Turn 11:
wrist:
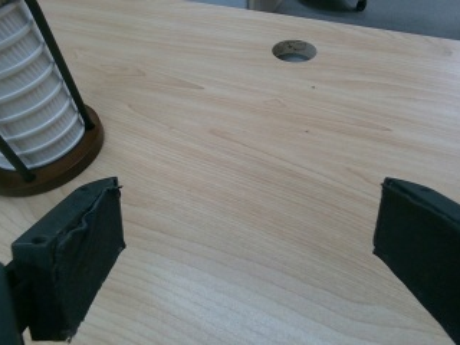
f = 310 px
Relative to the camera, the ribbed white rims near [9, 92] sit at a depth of 19 centimeters.
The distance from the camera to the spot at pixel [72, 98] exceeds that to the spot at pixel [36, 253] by 18 centimeters.
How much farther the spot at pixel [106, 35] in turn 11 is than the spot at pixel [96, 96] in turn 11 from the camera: 9 centimeters.
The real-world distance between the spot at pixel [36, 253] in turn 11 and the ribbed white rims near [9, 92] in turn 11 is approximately 18 centimeters.
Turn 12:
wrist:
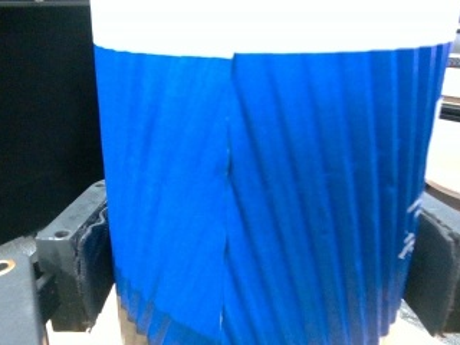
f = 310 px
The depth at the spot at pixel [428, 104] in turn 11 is 29 centimeters.
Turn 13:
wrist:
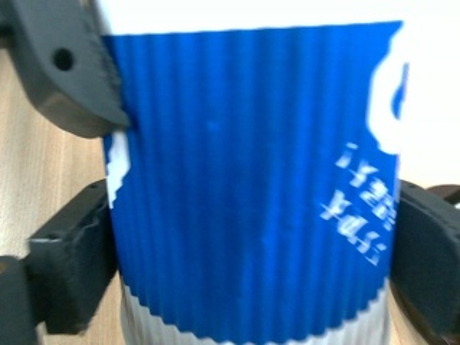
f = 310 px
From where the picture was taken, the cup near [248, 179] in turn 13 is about 5 centimeters away.
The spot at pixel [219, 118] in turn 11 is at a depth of 28 centimeters.
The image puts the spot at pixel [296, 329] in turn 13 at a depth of 6 centimeters.
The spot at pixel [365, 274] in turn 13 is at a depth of 7 centimeters.
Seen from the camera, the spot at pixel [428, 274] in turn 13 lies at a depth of 7 centimeters.
